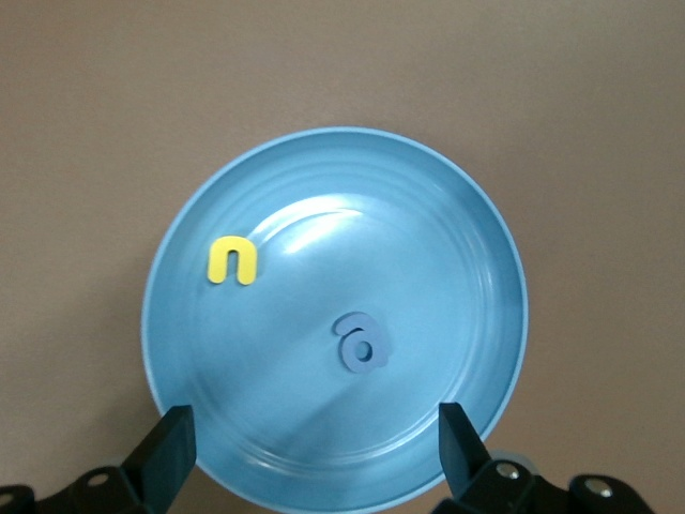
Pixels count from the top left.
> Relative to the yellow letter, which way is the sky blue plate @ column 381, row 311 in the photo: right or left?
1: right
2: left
1: right
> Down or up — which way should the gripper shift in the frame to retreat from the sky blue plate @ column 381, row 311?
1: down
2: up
1: down
